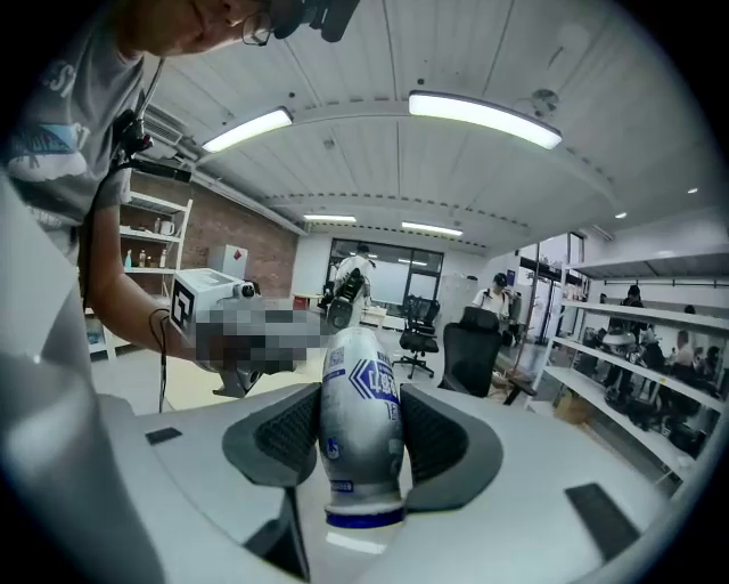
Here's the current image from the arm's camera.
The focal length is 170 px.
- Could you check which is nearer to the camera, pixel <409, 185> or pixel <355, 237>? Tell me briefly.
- Pixel <409, 185>, by the look of it.
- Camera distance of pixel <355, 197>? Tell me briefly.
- Looks like 3.23 m.
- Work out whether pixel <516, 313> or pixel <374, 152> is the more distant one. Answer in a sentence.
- I'd go with pixel <516, 313>.
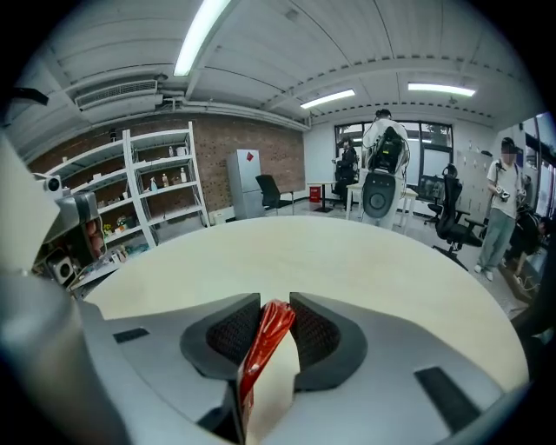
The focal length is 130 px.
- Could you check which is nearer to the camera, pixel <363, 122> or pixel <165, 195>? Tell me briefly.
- Pixel <165, 195>, by the look of it.
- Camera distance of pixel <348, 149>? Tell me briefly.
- Looks like 2.55 m.
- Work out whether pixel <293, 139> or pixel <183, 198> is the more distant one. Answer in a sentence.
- I'd go with pixel <293, 139>.
